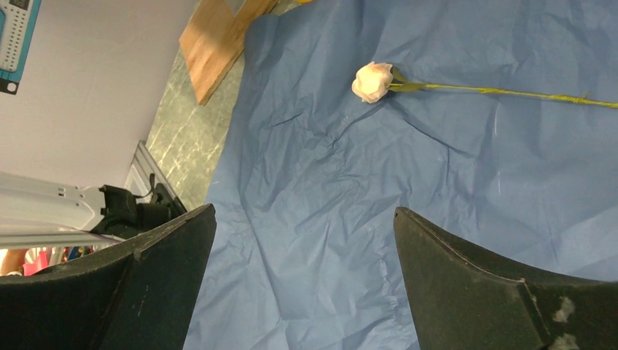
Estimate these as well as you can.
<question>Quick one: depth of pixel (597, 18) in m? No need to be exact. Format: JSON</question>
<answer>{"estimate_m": 0.25}</answer>
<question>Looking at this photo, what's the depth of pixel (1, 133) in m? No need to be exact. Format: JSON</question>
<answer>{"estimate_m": 0.66}</answer>
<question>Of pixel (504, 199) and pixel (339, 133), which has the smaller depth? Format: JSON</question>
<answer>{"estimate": "pixel (504, 199)"}</answer>
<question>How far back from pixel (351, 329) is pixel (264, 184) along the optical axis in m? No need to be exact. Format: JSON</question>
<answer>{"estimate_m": 0.13}</answer>
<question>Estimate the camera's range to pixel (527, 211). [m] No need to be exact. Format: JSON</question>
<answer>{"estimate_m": 0.26}</answer>
